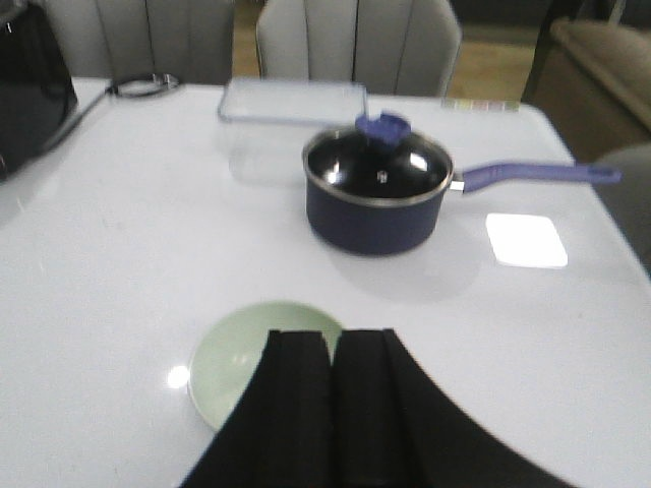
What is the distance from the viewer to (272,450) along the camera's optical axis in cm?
7.5

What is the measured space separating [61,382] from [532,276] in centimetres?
49.2

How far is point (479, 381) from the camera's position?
0.466 metres

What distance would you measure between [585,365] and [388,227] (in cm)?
23.2

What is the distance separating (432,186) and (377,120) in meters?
0.095

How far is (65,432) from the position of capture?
40.9 cm

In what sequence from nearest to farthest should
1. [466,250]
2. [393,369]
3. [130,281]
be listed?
[393,369]
[130,281]
[466,250]

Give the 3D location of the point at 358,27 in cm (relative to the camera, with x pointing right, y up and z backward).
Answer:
(9.4, 52.7, -129.9)

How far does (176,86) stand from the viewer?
0.902 meters

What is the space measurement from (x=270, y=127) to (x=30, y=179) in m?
0.323

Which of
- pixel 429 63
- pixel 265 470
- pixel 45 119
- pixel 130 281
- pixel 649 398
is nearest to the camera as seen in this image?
pixel 265 470

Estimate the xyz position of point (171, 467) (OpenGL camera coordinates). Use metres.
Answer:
(-0.118, -0.183, -0.394)

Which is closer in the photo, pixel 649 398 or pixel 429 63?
pixel 649 398

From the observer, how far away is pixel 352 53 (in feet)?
4.342

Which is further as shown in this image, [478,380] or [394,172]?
[394,172]

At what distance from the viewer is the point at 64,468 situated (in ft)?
1.272

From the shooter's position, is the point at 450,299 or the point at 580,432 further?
the point at 450,299

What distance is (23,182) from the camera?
66.0cm

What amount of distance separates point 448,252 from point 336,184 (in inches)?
6.49

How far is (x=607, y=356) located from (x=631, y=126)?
955mm

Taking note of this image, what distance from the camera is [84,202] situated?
63.4cm

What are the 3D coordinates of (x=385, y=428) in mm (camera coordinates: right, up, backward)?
(10, -32, -83)

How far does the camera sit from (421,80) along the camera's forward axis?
125.8 centimetres
